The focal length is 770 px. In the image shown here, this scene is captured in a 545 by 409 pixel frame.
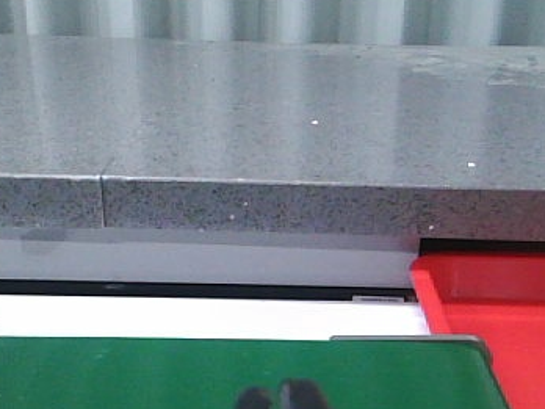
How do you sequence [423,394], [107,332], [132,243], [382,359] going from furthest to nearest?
[132,243]
[107,332]
[382,359]
[423,394]

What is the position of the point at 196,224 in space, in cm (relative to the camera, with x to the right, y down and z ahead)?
(-5.3, 1.4, 53.7)

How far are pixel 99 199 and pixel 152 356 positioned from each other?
0.194 meters

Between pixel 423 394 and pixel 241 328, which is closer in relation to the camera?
pixel 423 394

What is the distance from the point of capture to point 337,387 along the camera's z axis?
13.43 inches

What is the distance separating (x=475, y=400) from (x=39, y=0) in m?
0.819

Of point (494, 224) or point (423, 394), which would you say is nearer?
point (423, 394)

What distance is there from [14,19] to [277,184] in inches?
24.46

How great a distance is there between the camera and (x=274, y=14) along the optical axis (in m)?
0.978

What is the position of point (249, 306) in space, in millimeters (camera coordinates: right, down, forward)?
(-16, 74, 554)

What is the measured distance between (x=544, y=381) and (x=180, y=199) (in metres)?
0.260

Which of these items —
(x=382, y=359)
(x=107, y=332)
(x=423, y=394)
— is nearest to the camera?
(x=423, y=394)

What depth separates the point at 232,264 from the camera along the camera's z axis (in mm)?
564

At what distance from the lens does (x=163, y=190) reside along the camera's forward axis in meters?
0.528

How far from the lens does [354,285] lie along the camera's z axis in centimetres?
56.9

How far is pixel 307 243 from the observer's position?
0.552m

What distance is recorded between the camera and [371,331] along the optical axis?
524 millimetres

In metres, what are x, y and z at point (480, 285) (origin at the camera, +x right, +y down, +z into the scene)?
(0.149, 0.058, 0.551)

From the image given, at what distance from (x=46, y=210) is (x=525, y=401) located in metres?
0.335

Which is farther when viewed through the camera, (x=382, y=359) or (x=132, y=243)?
(x=132, y=243)

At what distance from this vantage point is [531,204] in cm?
51.7

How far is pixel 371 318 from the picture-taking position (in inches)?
21.22

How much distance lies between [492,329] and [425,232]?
0.080 meters
